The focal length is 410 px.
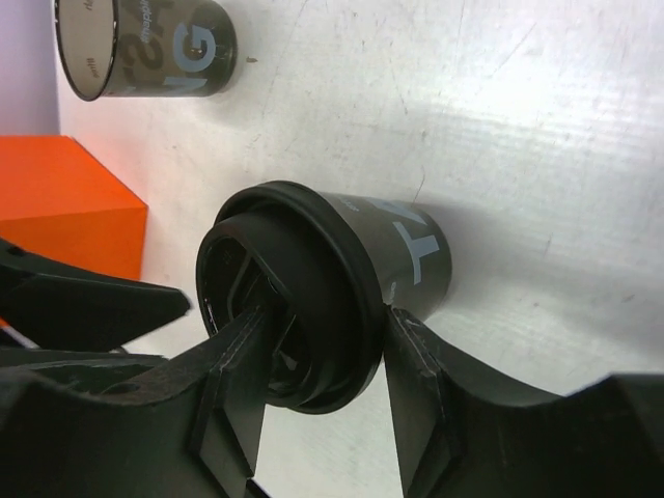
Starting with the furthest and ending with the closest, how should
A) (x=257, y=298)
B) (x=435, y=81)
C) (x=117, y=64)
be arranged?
1. (x=117, y=64)
2. (x=435, y=81)
3. (x=257, y=298)

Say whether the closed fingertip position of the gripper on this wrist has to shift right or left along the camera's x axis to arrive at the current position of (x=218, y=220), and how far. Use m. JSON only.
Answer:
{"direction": "left", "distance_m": 0.042}

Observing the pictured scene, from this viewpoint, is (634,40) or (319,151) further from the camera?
(319,151)

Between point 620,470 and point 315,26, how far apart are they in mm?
260

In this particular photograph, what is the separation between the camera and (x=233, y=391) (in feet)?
0.291

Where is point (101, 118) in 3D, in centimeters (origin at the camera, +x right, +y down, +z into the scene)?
(-25.3, -14.3, 44.8)

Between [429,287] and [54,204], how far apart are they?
34.6 centimetres

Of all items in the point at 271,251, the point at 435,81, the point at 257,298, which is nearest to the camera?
the point at 271,251

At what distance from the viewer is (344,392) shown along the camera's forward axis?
0.450ft

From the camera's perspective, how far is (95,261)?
39.5 centimetres

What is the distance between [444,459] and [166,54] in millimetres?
256

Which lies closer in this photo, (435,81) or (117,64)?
(435,81)

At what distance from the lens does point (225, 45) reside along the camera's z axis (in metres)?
0.276

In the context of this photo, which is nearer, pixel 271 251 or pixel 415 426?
pixel 415 426

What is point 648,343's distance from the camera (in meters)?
0.160

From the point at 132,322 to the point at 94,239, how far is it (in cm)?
22.5

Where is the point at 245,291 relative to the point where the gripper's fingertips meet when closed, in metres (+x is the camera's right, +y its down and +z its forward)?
(-0.028, -0.003, 0.002)

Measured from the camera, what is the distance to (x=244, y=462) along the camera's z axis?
10.0 centimetres

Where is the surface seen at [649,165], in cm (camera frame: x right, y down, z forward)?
(12.0, -3.1, 15.2)

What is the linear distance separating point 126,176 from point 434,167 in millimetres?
351

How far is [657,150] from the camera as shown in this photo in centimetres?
15.0

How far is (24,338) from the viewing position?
19.5 cm

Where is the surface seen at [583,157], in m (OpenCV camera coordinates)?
(0.104, -0.037, 0.165)

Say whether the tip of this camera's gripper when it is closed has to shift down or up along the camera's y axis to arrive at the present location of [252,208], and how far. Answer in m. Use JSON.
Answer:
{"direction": "up", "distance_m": 0.033}

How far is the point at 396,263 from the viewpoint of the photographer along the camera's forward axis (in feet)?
0.514

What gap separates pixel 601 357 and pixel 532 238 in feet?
0.188

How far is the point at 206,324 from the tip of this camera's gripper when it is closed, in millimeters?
55
